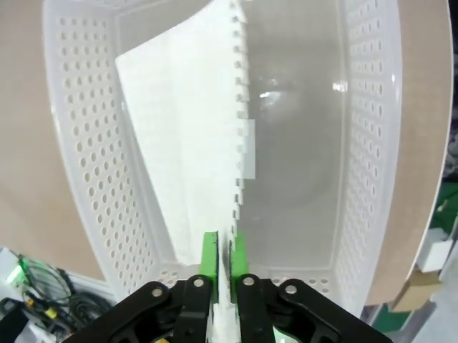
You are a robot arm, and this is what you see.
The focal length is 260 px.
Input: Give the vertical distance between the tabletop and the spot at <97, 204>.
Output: 5.9 centimeters
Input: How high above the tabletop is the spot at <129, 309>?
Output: 15.5 centimeters
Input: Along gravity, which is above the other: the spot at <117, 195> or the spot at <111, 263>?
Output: the spot at <111, 263>
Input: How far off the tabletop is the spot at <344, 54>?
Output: 0.0 centimeters
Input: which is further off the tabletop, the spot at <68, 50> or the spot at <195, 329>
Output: the spot at <195, 329>
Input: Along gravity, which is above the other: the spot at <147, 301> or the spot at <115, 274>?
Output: the spot at <147, 301>
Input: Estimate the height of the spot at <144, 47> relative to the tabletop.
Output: 0.0 centimeters
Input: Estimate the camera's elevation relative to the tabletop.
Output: 20.3 centimeters
